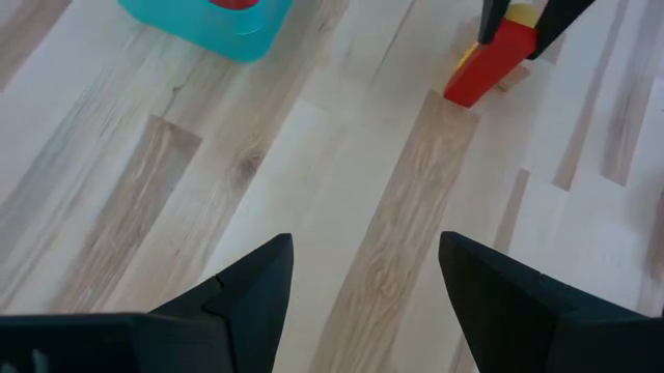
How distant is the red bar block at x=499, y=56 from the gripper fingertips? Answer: 17.2 centimeters away.
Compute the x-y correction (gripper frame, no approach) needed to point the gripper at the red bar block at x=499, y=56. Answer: Move the gripper 9.3 centimeters to the right and 6.3 centimeters up.
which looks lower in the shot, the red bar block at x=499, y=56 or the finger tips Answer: The finger tips are lower in the shot.
